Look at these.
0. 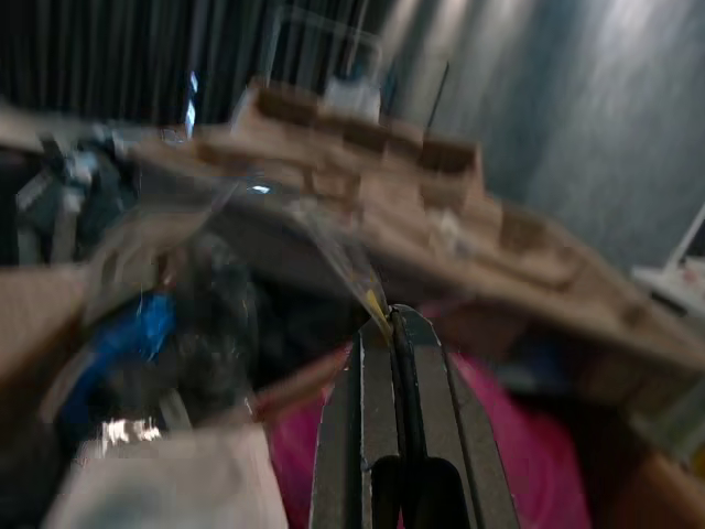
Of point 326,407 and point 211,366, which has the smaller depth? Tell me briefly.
The nearer one is point 326,407.
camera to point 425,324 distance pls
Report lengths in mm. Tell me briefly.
Estimated at 91 mm.
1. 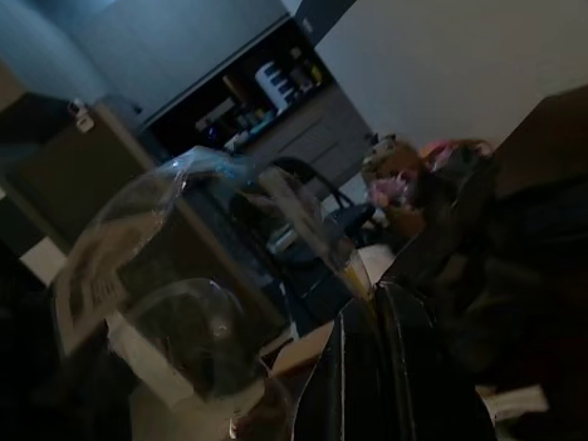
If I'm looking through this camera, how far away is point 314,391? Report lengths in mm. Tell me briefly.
The camera is 78 mm from point 314,391.
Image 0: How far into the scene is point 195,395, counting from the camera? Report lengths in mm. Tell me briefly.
Around 219 mm.
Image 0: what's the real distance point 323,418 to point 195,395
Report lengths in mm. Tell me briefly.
~165 mm
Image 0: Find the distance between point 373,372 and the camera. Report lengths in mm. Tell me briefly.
I'd estimate 81 mm.
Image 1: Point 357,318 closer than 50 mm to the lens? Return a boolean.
False
